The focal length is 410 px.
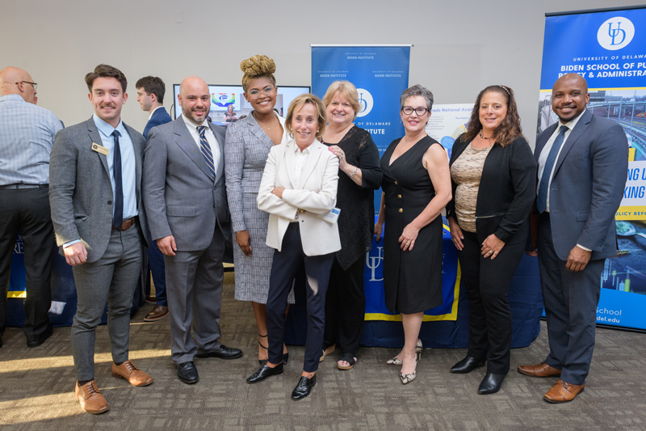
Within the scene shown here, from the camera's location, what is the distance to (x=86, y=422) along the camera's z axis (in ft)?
6.80

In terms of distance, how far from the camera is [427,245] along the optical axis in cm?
236

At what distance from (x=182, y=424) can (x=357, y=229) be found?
1399 millimetres

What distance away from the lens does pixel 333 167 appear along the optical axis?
2.14 m

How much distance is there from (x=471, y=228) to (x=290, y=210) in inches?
41.7

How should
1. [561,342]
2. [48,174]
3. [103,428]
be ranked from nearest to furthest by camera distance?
1. [103,428]
2. [561,342]
3. [48,174]

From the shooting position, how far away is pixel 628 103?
10.4ft

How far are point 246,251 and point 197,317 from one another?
630 mm

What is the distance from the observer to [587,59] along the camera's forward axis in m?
3.20

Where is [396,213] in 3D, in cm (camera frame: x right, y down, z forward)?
(44, -1, 239)

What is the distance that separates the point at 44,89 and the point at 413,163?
201 inches

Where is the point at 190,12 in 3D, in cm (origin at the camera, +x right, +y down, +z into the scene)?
(-165, -252, 504)

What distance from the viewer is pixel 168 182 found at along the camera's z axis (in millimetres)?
2318

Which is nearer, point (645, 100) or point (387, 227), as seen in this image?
point (387, 227)

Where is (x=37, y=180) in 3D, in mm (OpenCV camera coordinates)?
(-2009, -244, 2857)

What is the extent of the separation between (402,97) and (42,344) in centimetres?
302

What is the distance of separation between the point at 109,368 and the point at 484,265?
2417 millimetres

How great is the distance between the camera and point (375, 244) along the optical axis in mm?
2797

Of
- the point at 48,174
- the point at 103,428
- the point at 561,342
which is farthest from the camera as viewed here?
the point at 48,174

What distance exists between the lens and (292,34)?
508 centimetres

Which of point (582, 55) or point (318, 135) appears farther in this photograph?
point (582, 55)

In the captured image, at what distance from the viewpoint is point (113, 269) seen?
87.2 inches

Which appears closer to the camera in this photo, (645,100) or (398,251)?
(398,251)
